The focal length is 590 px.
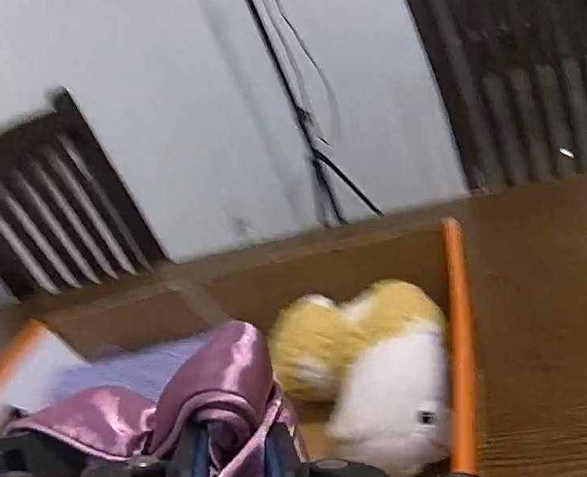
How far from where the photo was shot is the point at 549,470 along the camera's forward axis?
242mm

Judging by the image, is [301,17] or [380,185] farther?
[380,185]

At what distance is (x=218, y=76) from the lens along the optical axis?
1.792m

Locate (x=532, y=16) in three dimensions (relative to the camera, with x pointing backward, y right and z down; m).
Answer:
(-1.032, 0.468, -0.437)

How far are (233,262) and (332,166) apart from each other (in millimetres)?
1322

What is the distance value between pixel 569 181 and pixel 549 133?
690 mm

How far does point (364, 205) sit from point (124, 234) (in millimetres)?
971

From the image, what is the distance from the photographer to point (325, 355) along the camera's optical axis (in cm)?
31.5

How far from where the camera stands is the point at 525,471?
0.247 meters

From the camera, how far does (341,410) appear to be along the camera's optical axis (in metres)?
0.272

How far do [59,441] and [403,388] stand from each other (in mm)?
167

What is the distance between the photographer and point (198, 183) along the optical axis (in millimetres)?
1560

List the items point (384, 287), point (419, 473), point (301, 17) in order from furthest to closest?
point (301, 17) > point (384, 287) > point (419, 473)

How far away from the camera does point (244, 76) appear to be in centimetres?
187.8

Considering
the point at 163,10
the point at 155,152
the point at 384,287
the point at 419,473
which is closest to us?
the point at 419,473

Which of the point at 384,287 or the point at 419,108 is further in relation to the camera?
the point at 419,108

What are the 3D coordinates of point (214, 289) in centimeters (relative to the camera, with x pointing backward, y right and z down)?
(-40.1, -5.4, 3.5)

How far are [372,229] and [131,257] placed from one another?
72.9cm

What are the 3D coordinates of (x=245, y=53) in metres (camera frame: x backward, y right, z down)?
(-1.837, -0.145, -0.597)

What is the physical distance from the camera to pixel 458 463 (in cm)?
17.9

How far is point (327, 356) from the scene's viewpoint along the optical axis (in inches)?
12.38

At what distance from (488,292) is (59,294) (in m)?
0.547

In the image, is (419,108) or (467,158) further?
(419,108)
